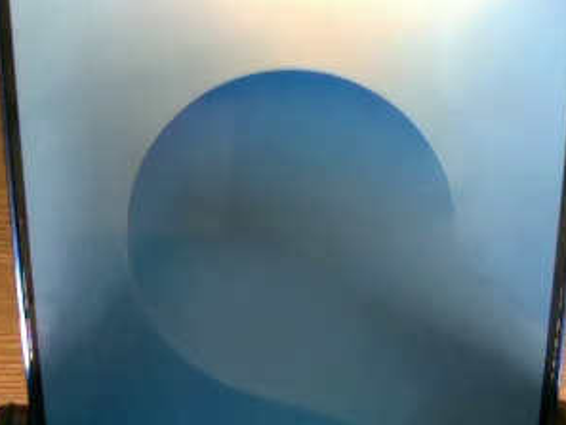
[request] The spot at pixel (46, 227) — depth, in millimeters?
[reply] 78 millimeters
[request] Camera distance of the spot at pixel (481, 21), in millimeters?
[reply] 76 millimeters
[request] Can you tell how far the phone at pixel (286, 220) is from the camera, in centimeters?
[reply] 7.9 centimeters
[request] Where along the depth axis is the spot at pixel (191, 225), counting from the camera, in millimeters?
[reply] 78 millimeters
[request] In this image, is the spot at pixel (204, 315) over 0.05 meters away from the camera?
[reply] yes
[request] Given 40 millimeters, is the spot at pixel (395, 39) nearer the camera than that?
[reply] no
